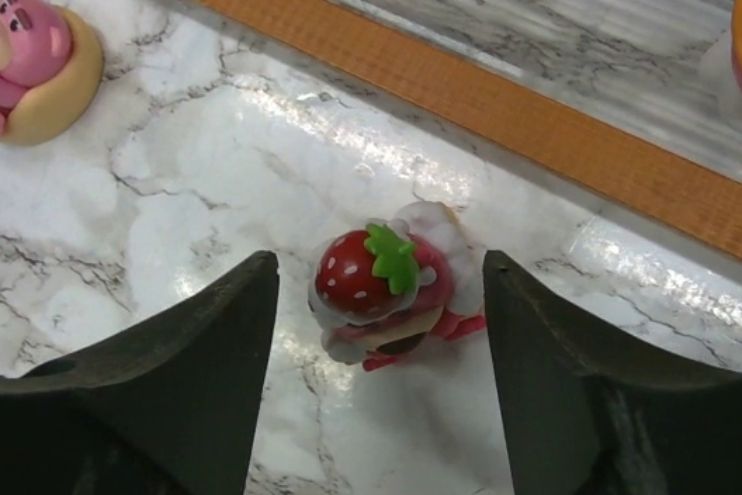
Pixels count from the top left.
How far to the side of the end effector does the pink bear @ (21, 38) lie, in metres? My estimate is 0.133 metres left.
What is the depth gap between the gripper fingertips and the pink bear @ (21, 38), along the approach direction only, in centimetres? 9.3 centimetres or so.
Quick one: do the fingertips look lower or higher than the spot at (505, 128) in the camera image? In the camera image, the fingertips appear lower than the spot at (505, 128).
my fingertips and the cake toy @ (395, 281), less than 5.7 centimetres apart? Yes
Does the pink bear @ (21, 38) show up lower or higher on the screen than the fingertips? The pink bear @ (21, 38) is higher in the picture.
